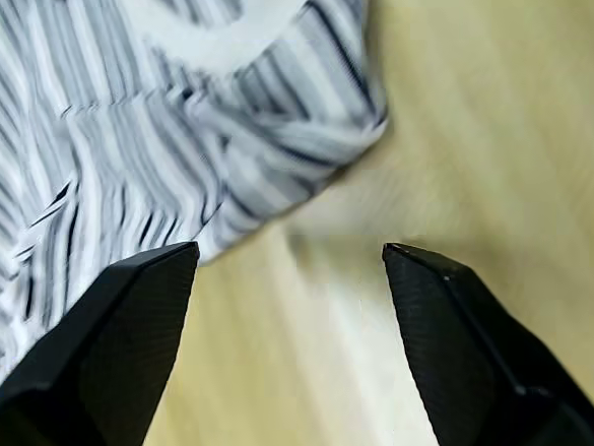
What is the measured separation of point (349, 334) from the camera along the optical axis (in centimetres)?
11.3

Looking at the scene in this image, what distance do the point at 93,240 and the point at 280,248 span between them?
0.109 m

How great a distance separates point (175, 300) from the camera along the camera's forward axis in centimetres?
8.3

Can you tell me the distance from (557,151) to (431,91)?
0.125 feet

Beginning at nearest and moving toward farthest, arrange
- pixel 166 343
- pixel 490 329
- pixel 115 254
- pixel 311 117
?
pixel 490 329 < pixel 166 343 < pixel 311 117 < pixel 115 254

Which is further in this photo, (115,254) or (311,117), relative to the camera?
(115,254)

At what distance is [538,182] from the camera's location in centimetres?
8.5

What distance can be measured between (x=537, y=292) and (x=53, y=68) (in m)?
0.248

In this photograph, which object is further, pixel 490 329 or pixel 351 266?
pixel 351 266

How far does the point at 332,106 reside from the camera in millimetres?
104

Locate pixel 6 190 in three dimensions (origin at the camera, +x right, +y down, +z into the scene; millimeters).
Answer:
(-191, -21, 203)

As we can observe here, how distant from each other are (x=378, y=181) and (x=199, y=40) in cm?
9.1

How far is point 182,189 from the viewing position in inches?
5.33

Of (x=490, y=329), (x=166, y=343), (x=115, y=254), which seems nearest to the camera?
(x=490, y=329)

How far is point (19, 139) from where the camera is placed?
0.195 m

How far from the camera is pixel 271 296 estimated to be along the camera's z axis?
0.127 meters

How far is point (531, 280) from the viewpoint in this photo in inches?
3.45

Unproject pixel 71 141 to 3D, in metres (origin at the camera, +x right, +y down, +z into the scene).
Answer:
(-0.121, -0.043, 0.168)

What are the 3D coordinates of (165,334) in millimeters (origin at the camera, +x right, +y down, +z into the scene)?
(-33, 28, 76)

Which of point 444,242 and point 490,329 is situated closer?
point 490,329

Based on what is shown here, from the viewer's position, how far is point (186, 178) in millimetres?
134
